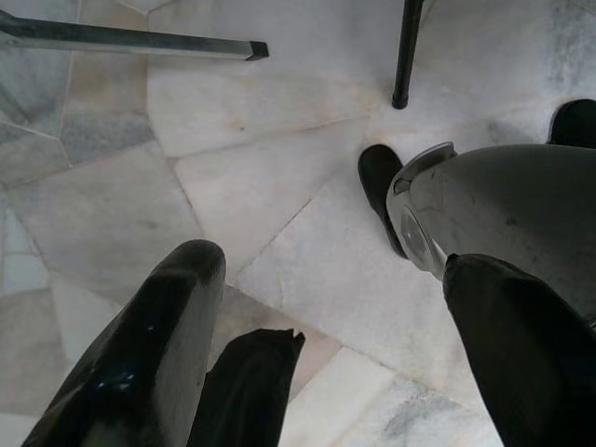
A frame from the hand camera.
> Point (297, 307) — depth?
67.2 cm.
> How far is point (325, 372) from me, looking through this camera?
68.8 cm.
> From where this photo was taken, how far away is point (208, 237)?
66.9 cm.
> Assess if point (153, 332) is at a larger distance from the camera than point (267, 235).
No.
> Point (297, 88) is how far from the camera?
60.7 cm.
